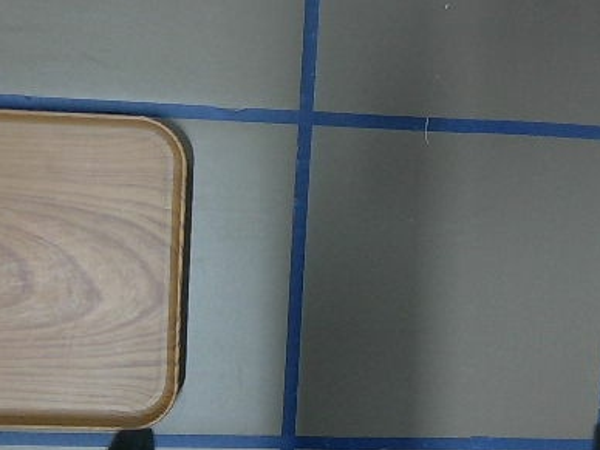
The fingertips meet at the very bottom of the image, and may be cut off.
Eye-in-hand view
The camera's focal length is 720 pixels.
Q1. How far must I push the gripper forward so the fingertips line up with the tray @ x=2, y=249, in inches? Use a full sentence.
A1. The approach-axis offset between the TCP and the tray @ x=2, y=249 is 13.4 inches.

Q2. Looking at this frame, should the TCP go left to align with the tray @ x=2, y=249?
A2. Yes.

